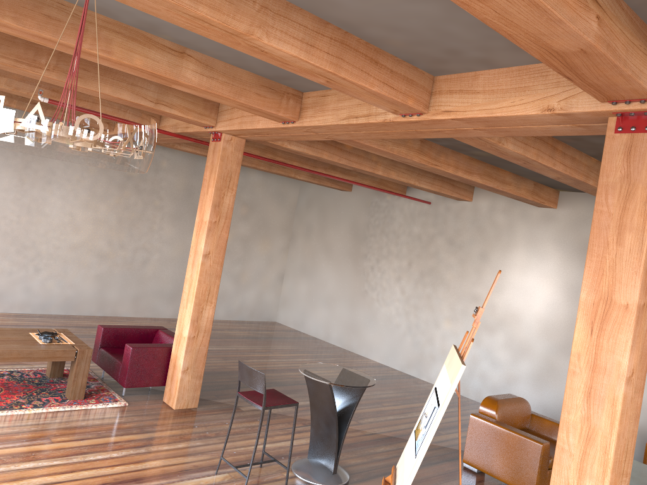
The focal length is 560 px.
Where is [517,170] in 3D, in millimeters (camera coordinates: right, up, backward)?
(2457, 590, -7103)

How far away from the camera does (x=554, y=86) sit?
3227 millimetres

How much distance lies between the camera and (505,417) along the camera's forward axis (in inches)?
235

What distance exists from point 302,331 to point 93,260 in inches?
178

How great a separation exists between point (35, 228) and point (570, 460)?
29.2 ft

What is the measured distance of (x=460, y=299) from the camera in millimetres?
9248

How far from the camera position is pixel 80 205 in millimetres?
9773

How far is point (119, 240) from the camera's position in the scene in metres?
10.3

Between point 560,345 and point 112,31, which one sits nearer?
point 112,31

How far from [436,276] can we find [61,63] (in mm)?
6768

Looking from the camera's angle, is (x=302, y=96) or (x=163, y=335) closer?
(x=302, y=96)

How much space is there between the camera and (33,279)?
939 cm

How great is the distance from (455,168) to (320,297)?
592 cm

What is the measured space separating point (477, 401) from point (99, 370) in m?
5.56

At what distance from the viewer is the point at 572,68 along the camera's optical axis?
2580mm

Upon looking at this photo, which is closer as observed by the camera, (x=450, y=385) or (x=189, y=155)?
(x=450, y=385)

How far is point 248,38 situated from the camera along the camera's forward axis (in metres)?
2.95

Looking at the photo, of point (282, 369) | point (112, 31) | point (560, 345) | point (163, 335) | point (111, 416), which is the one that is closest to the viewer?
point (112, 31)

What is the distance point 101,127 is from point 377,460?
15.4ft

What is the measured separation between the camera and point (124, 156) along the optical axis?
234 centimetres

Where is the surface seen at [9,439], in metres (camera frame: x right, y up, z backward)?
(-2.66, -1.89, -4.74)

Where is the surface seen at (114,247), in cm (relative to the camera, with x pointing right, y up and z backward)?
(-383, -56, -1022)

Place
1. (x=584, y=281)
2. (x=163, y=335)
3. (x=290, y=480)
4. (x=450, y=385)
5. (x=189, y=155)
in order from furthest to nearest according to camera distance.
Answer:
(x=189, y=155) > (x=163, y=335) > (x=290, y=480) > (x=450, y=385) > (x=584, y=281)
